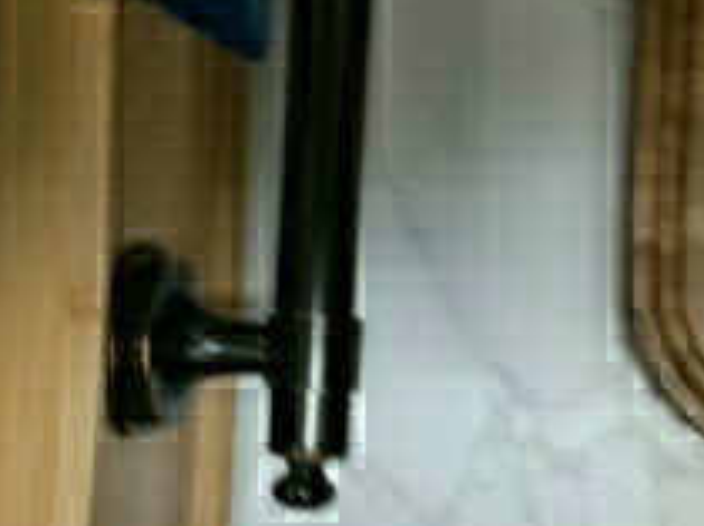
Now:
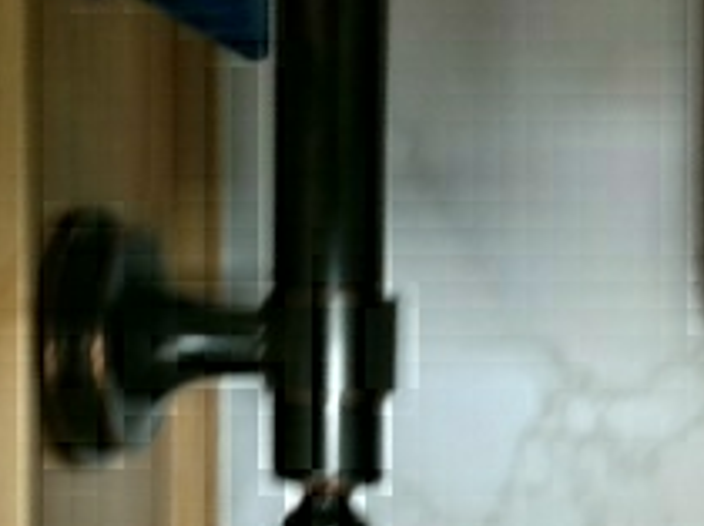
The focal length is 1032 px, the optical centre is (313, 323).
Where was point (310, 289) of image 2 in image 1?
[299, 308]
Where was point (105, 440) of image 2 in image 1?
[147, 414]
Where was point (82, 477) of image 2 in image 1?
[129, 449]
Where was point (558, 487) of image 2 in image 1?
[503, 484]
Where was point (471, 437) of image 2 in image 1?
[435, 441]
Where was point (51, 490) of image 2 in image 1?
[107, 459]
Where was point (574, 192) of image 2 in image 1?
[524, 248]
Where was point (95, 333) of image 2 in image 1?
[143, 337]
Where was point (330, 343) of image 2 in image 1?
[311, 348]
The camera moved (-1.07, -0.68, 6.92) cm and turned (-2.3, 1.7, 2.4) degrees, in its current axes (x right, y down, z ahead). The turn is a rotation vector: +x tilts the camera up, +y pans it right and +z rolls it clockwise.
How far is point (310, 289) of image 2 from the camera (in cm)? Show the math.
In image 1: (299, 308)
Lens distortion: small
With the camera's turn undone = (299, 308) rotated by (2.3, -1.7, -2.4) degrees = (267, 268)
Disparity in x = 267 − 310 = -43 px
Pixels from centre = 267 − 313 = -46 px
Depth = (focal length × move right − pixels from centre × move ahead) / disparity = (1032 × (-1.07) − (-46) × 6.92) / (-43) = (-1104.24 − (-318.32)) / (-43) = -785.92 / (-43) = 18.3 cm
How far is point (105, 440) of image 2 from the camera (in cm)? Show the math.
In image 1: (147, 414)
Lens distortion: small
With the camera's turn undone = (147, 414) rotated by (2.3, -1.7, -2.4) degrees = (119, 380)
Disparity in y = 380 − 440 = -60 px
Pixels from centre = 380 − 323 = 57 px
Depth = (focal length × move down − pixels from centre × move ahead) / disparity = (1032 × (-0.68) − 57 × 6.92) / (-60) = (-701.76 − 394.44) / (-60) = -1096.2 / (-60) = 18.3 cm
